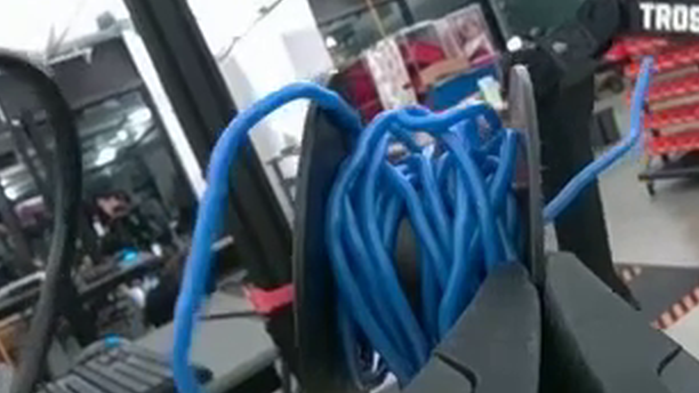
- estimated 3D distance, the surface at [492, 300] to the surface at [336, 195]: 0.04 meters
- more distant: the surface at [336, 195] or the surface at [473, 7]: the surface at [473, 7]
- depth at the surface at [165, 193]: 4.60 meters
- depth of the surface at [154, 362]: 1.14 meters
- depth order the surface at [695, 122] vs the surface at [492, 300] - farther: the surface at [695, 122]
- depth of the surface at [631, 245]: 3.41 meters
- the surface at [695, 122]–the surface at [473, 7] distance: 2.01 meters
